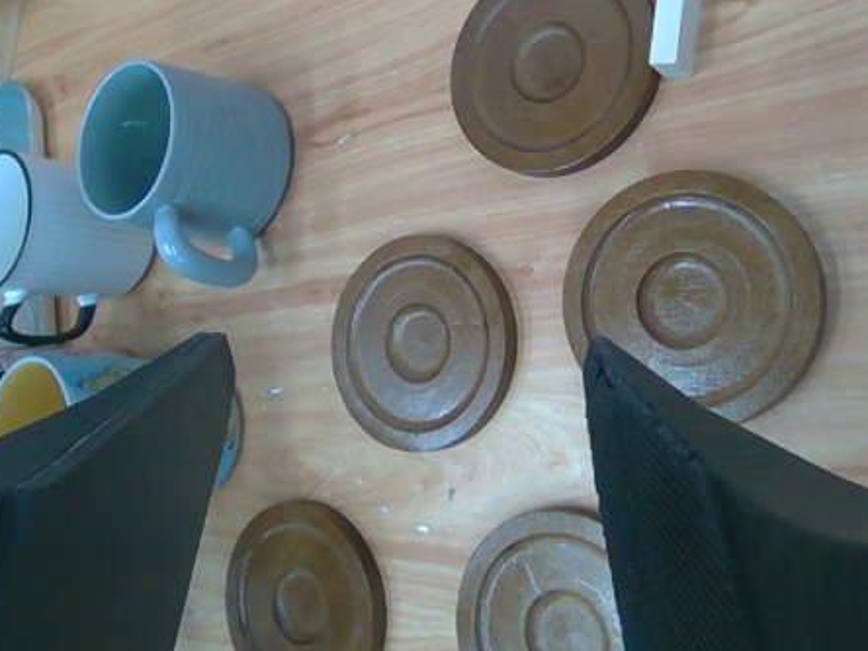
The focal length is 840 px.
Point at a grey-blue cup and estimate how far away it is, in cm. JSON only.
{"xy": [182, 139], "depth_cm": 44.6}
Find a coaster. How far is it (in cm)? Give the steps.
Location: (696, 280)
Endpoints: (580, 239), (820, 332)
Size in the image = sqrt((820 - 580)**2 + (332 - 239)**2) = 257 px
Physical size ~ 10.8 cm
Distance = focal length * physical size / size in the image = 840 * 10.8 / 257 = 35.3 cm
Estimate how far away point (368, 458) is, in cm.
44.9
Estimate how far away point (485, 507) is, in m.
0.405
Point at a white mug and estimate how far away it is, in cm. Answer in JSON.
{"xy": [40, 247], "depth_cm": 50.0}
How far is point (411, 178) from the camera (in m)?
0.455
